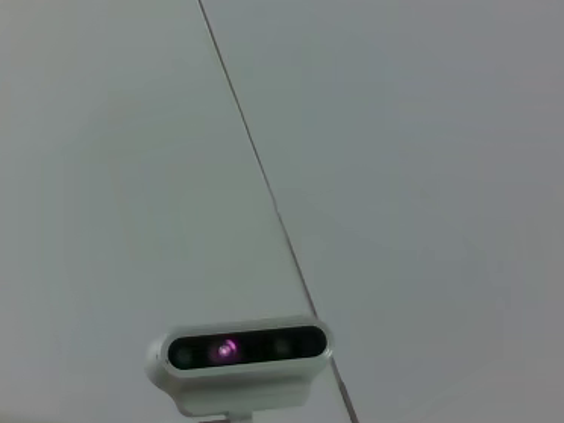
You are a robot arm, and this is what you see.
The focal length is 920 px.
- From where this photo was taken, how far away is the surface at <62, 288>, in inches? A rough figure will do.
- 33 in
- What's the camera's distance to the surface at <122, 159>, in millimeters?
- 855 mm
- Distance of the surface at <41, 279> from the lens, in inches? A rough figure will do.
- 33 in
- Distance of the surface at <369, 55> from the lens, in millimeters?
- 866 mm
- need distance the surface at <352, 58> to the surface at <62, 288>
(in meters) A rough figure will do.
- 0.34 m
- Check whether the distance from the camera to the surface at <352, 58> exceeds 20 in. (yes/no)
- Yes
